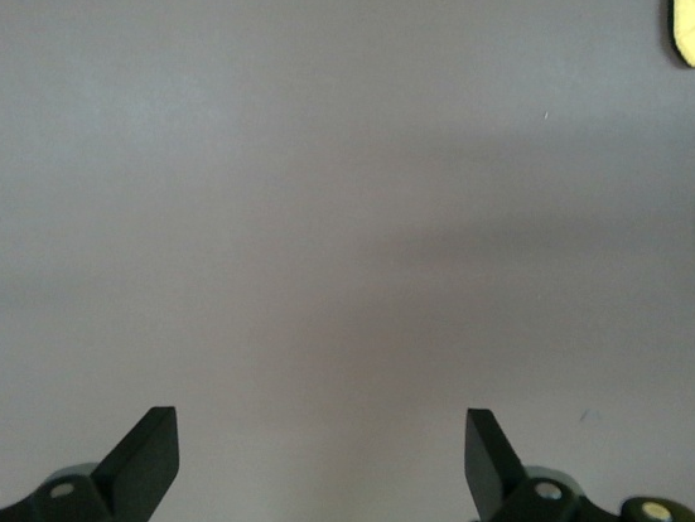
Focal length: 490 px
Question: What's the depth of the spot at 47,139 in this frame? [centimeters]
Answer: 49.8 centimeters

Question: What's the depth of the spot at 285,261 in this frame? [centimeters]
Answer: 54.4 centimeters

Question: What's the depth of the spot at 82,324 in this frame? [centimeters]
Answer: 55.3 centimeters

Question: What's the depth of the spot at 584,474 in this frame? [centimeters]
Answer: 64.2 centimeters

